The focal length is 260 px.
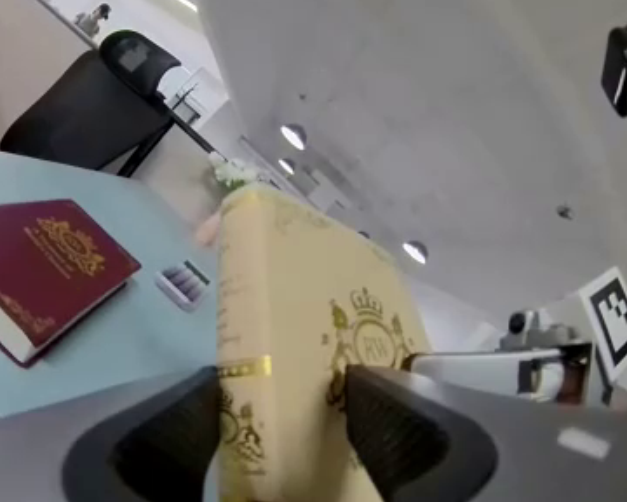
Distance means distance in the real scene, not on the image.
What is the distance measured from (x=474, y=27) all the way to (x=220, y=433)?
329.6 cm

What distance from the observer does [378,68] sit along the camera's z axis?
3163 mm

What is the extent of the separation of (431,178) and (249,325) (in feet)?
16.505

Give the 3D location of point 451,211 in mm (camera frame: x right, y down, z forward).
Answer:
(2623, -711, 4702)

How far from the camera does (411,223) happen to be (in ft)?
20.106

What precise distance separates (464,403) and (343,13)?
3.948 m

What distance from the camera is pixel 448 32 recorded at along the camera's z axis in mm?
2108

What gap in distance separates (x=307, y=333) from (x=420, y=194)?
5.487 meters

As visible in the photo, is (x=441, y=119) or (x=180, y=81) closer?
(x=441, y=119)

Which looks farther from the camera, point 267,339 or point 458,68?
point 458,68

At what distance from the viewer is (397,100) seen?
348.1 cm

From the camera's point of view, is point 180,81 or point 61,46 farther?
point 180,81

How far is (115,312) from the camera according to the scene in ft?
0.906

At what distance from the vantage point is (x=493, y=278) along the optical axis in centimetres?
398.0

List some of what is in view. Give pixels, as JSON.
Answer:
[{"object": "red book", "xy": [30, 269]}]

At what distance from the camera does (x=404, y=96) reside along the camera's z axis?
333.7cm

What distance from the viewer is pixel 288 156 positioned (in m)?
6.677

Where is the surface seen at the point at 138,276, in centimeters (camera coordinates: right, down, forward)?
(-29.2, 4.6, 37.8)
